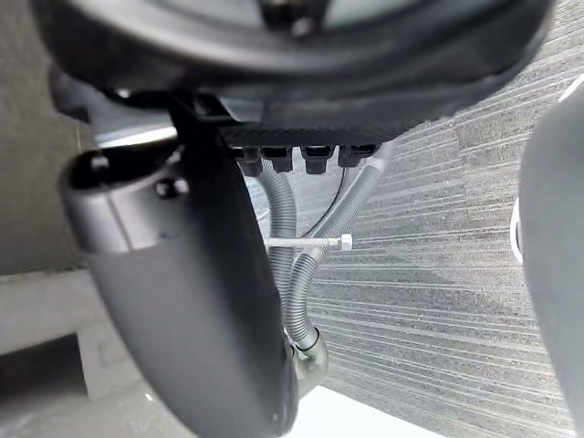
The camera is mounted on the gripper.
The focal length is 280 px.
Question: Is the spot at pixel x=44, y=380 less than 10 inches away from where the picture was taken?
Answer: yep

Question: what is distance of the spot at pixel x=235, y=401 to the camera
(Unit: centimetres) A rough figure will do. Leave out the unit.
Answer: 6

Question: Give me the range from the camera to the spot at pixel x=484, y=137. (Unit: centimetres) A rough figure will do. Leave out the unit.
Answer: 53

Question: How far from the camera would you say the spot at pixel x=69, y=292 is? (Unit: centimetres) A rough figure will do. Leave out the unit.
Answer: 12

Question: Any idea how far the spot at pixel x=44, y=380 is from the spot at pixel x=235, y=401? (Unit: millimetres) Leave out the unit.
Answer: 103

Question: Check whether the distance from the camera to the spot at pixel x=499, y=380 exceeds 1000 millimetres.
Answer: nope

